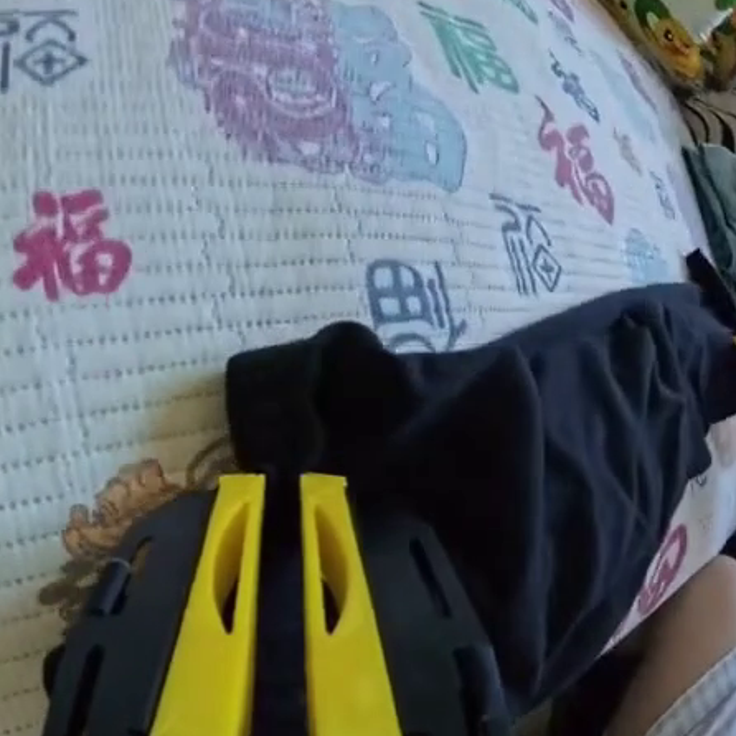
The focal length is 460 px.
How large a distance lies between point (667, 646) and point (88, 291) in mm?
620

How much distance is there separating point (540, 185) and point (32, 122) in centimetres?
32.7

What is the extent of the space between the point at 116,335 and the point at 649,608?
0.483m

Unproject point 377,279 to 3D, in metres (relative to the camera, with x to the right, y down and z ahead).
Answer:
(0.005, -0.043, 0.230)

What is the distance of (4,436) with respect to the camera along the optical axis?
12.5 cm

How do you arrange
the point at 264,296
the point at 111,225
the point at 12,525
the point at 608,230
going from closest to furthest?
the point at 12,525
the point at 111,225
the point at 264,296
the point at 608,230

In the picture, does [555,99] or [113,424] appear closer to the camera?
[113,424]

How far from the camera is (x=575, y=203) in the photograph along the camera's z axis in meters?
0.366

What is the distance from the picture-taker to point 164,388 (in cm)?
16.4

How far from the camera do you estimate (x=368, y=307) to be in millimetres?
223

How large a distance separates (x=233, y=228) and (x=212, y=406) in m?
0.078

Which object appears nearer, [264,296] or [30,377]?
[30,377]

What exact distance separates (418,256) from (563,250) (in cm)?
15.1

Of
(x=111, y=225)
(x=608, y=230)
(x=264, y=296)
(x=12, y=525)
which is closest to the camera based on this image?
(x=12, y=525)

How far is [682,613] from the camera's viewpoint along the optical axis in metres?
0.433

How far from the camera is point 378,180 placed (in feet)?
0.802

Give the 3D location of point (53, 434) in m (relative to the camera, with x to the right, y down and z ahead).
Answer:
(-0.109, 0.019, 0.136)

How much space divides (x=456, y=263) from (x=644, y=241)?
0.313 meters

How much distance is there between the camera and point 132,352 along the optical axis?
0.159 metres

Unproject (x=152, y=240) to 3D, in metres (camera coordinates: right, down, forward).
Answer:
(-0.083, -0.054, 0.171)

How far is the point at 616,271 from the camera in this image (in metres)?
0.384

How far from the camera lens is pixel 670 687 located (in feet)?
1.197
